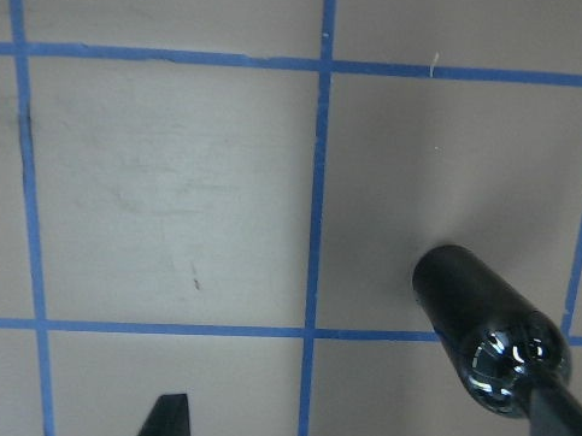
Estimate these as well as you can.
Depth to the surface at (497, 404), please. ~33.8 cm
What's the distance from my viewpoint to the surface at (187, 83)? ~45.0 cm
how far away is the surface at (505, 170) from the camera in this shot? ~47.1 cm
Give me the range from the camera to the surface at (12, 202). ~47.8 cm
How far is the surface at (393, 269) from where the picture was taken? ~49.7 cm
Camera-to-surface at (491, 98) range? ~45.3 cm
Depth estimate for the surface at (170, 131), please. ~46.1 cm
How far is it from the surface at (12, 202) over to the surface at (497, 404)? ~40.6 cm
